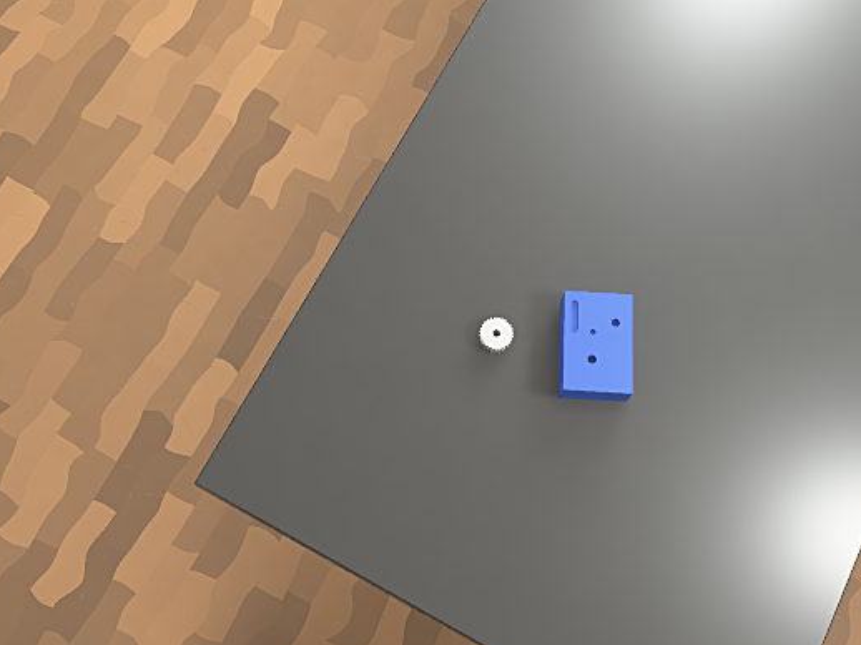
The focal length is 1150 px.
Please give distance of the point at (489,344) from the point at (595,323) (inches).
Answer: 4.3
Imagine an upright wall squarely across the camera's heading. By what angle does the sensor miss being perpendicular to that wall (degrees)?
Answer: 17
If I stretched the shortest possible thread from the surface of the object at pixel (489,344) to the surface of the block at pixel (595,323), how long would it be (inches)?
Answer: 1.9
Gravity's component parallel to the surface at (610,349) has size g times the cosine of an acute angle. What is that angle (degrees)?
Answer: 90
